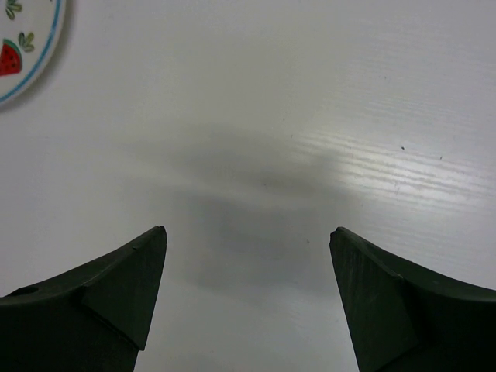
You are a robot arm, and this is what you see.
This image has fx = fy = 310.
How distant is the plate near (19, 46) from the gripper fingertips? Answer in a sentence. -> I'd put it at 27.8 cm.
